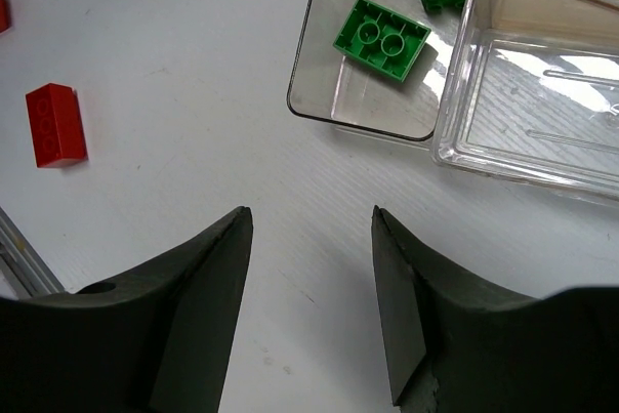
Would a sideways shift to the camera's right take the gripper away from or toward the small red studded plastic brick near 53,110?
Away from
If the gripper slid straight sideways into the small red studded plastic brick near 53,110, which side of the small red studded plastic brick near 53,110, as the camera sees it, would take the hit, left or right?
Right
